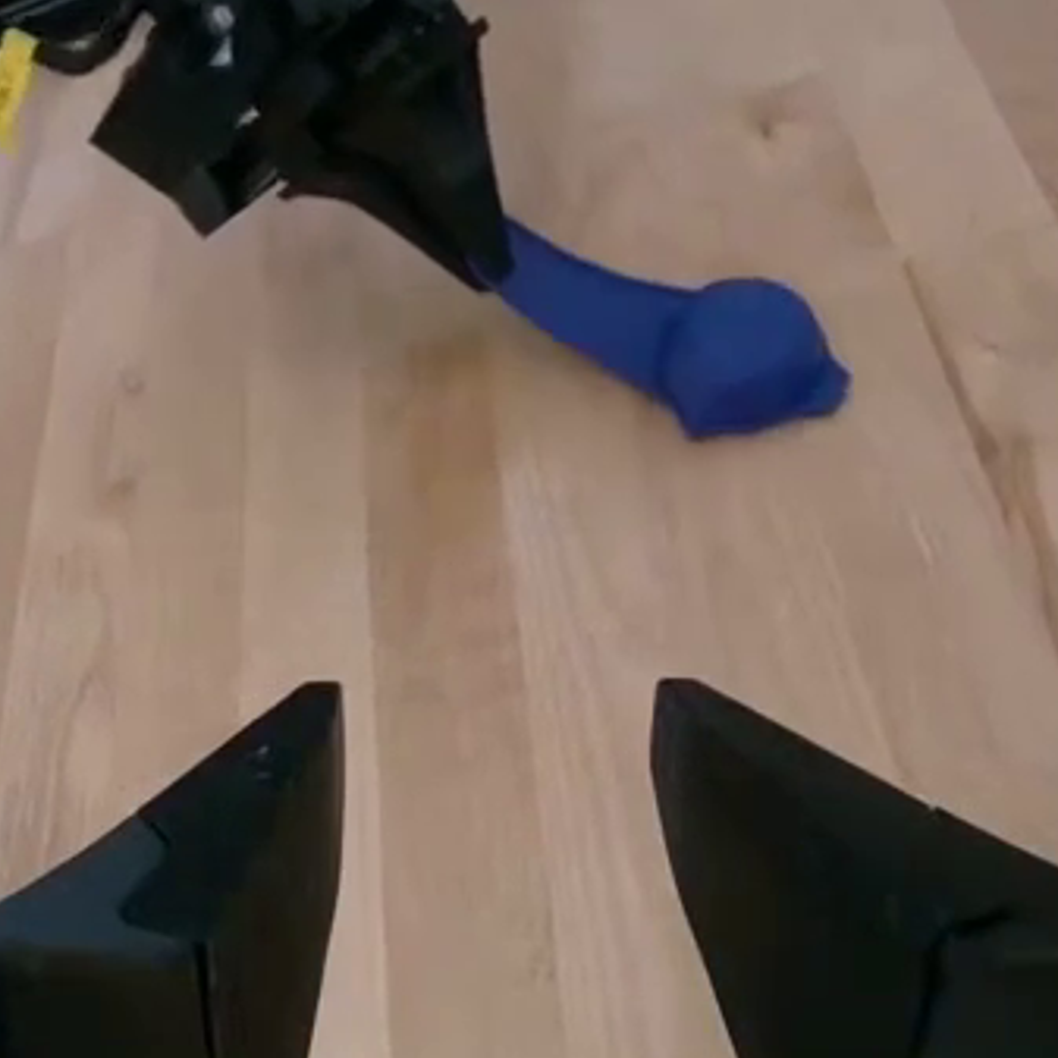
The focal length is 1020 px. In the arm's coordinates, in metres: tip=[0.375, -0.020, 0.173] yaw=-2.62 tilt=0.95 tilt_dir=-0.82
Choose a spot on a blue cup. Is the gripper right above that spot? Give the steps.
Blue cup: pixel (704, 337)
Spot straight below the gripper: (664, 1006)
Gap right in the image ≈ 0.038 m
Gap up in the image ≈ 0.183 m
Image right, in the arm's axes = (cos(yaw), sin(yaw)) = (cos(-2.62), sin(-2.62)) = (-0.867, -0.498)
Image up, in the arm's axes = (-sin(yaw), cos(yaw)) = (0.498, -0.867)
Move = gap right × image right + gap up × image up = 0.038 × (-0.867, -0.498) + 0.183 × (0.498, -0.867) = (0.058, -0.178) m
Goal = tip + move = (0.375, -0.020) + (0.058, -0.178) = (0.433, -0.198) m
Length of the move = √(0.058² + (-0.178)²) = 0.187 m
Lined up (within 0.02 m)? 0.187 ≥ 0.02, so no
